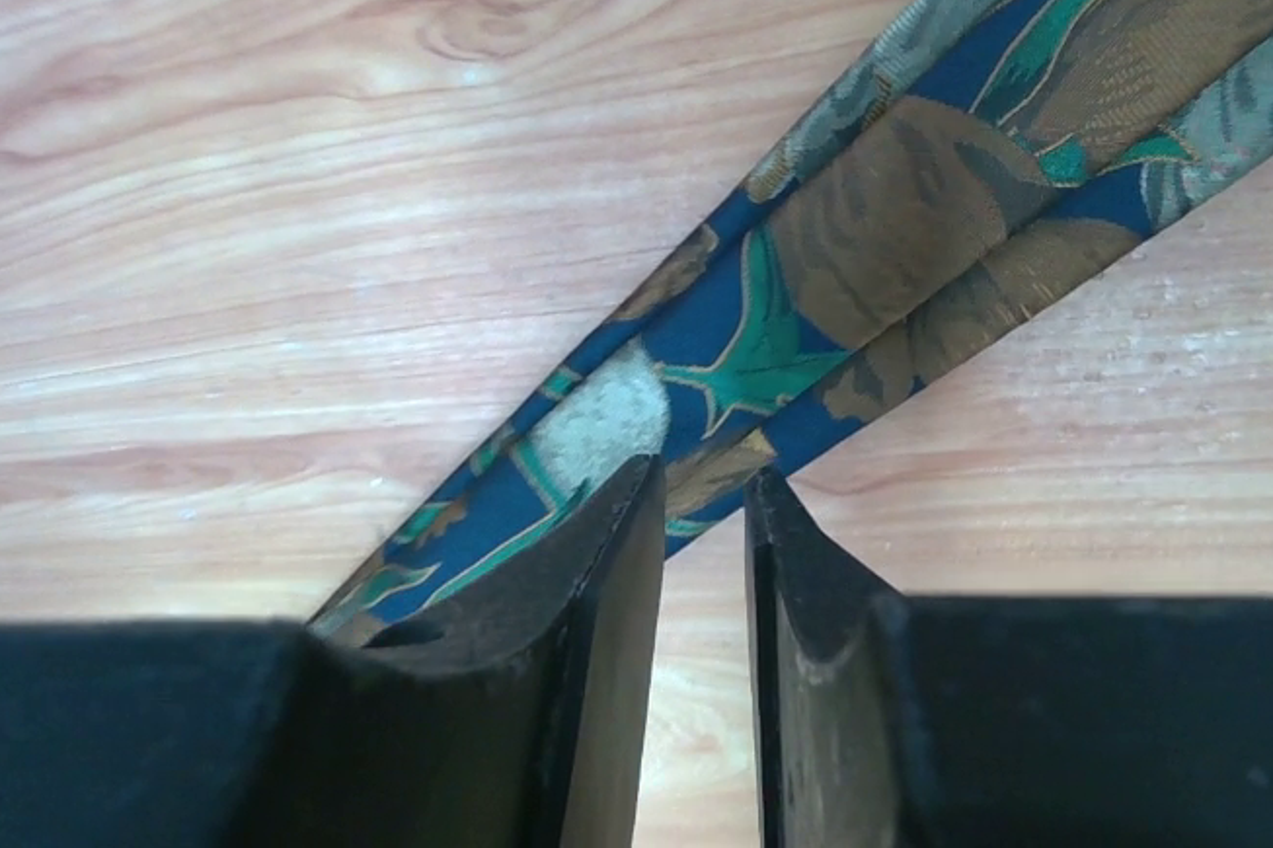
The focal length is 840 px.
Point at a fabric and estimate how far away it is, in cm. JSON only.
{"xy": [1123, 47], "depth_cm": 13.6}
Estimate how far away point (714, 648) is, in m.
0.215
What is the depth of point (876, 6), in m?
0.150
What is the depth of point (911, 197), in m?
0.152
